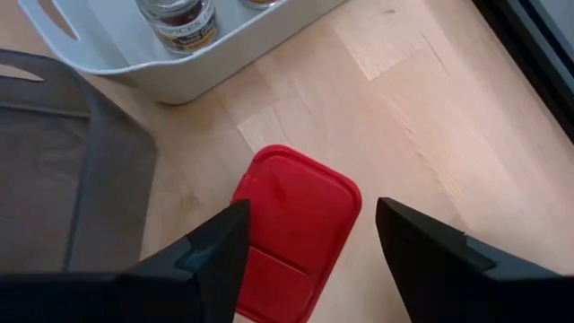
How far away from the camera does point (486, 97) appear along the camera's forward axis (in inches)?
8.11

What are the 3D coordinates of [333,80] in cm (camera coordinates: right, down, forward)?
(3.3, -5.6, 19.9)

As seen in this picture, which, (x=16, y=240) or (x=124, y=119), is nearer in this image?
(x=124, y=119)

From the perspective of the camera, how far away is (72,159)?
0.19 m

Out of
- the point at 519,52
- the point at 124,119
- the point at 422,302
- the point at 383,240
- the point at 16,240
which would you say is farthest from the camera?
the point at 519,52

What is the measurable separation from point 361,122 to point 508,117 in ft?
0.35

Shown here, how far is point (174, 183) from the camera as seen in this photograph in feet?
0.62

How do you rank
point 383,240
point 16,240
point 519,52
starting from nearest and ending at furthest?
point 383,240
point 16,240
point 519,52

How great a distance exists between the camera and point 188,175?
0.623ft

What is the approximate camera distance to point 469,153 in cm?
20.3

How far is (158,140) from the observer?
0.626ft

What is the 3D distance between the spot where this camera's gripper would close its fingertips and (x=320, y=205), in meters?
0.008

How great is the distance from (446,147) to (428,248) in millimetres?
154

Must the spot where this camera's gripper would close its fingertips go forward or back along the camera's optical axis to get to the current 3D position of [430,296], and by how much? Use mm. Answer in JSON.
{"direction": "back", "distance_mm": 36}

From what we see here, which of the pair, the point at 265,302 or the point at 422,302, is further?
the point at 265,302

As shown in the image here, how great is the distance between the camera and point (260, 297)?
11.3 cm

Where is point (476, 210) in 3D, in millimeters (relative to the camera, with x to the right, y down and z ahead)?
(133, 34, 200)

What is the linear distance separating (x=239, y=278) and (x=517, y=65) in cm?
24.3

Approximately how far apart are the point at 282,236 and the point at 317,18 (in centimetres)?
15.8

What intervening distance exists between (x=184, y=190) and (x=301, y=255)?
10.5 centimetres

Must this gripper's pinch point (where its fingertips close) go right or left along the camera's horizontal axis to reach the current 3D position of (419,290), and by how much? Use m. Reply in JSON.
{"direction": "right", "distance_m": 0.026}

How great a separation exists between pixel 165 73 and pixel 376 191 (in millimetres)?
146

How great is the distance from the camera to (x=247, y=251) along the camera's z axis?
0.314 feet

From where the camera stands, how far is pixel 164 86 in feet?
0.49

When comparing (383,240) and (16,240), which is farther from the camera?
(16,240)

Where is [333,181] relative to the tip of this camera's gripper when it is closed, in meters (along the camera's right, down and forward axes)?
(0.009, -0.010, 0.008)

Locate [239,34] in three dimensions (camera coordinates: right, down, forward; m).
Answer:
(-0.023, -0.064, 0.145)
